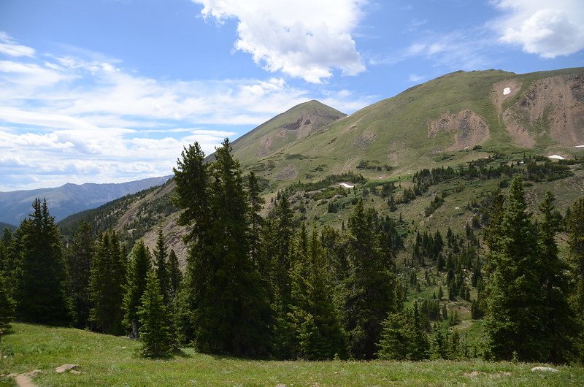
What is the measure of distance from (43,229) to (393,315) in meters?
46.2

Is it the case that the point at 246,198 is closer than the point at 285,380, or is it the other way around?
the point at 285,380

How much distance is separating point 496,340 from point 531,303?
150 inches

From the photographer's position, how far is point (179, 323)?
4166 centimetres

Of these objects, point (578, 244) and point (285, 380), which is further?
point (578, 244)

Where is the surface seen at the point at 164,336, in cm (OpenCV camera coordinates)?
(-968, 1090, 2502)

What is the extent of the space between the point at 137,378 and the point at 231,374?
4895 millimetres

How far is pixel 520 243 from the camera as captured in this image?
25625 mm

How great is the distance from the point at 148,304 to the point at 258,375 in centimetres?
1236

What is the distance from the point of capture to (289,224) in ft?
148

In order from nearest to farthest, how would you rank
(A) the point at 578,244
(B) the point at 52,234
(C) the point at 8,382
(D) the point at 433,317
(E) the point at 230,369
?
1. (C) the point at 8,382
2. (E) the point at 230,369
3. (A) the point at 578,244
4. (B) the point at 52,234
5. (D) the point at 433,317

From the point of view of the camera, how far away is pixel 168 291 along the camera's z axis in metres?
51.8

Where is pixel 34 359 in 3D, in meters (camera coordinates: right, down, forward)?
(-16.50, 10.65, 21.11)

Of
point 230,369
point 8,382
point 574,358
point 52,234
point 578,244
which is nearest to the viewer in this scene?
point 8,382

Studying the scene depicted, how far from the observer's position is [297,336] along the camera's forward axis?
30250mm

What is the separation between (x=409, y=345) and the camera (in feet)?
98.8

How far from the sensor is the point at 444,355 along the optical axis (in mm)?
40281

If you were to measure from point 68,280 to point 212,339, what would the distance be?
45.9m

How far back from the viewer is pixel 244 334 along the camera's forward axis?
29.6m

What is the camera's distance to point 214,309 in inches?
1148

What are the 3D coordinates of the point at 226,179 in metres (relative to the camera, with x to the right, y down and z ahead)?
(-6.33, -1.31, 31.92)

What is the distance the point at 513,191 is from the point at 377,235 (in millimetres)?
15142

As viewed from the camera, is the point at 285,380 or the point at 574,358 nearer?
the point at 285,380
